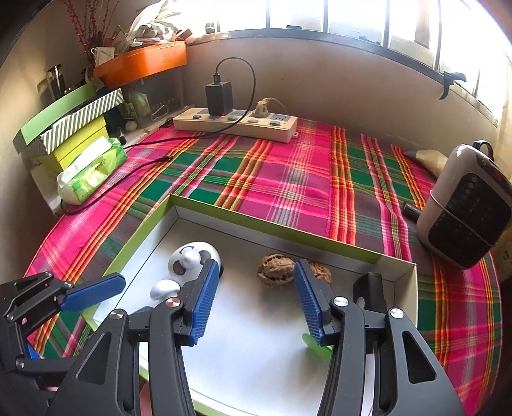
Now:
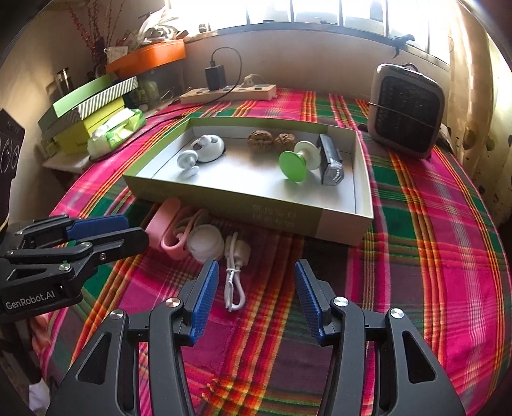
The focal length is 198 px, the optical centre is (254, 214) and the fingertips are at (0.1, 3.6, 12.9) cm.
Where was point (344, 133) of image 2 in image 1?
[395, 263]
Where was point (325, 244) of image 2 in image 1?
out of view
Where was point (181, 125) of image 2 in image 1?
[158, 207]
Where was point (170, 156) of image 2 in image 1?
[144, 257]
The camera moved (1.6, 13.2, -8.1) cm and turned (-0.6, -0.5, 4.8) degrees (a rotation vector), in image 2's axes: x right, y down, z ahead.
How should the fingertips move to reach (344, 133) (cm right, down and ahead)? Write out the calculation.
Match in image 1: (395, 263)
Lens distortion: too large to triangulate
Estimated depth: about 21.1 cm
Right of the camera: about 11.1 cm
Down from the camera: about -10.0 cm
Offset = (right, down, depth) - fingertips = (11.1, -10.0, 21.1) - (0.1, 3.6, 12.9) = (11.0, -13.6, 8.2) cm
Would the fingertips close on that exact spot? no
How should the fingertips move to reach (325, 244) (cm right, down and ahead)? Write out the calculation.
Match in image 1: out of view, so can't triangulate
Estimated depth: about 14.9 cm
Right of the camera: about 5.7 cm
Down from the camera: about 2.4 cm
Offset = (right, down, depth) - fingertips = (5.7, 2.4, 14.9) - (0.1, 3.6, 12.9) = (5.6, -1.2, 2.0) cm
Would the fingertips close on that exact spot? no
